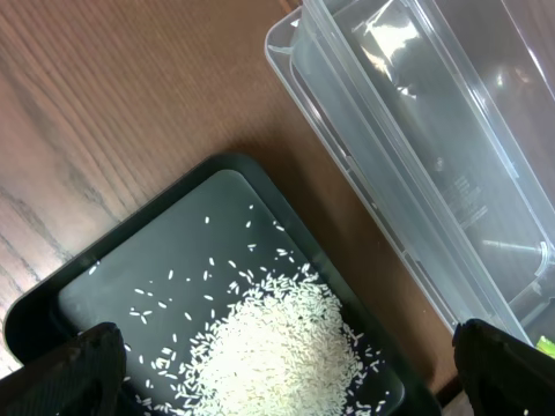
is the spot at pixel <430, 244> more distant from the lens than the spot at pixel <405, 268>
Answer: No.
The spot at pixel <498, 365> — depth?
Answer: 7.6 cm.
Is the spot at pixel <87, 235> farther from the camera than the spot at pixel <359, 106>?
Answer: Yes.
